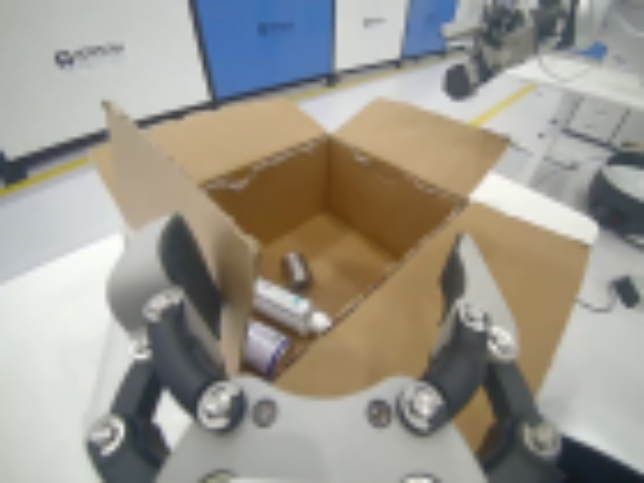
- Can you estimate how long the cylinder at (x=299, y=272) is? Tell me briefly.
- I'd guess 6.4 cm.
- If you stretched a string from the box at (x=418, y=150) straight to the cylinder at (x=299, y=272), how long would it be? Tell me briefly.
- They're about 24.3 cm apart.
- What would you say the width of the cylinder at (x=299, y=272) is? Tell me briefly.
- Somewhere near 4.2 cm.
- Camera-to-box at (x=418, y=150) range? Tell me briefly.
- It's about 38.5 cm away.
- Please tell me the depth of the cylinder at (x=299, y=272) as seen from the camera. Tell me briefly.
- The cylinder at (x=299, y=272) sits about 38.3 cm away.
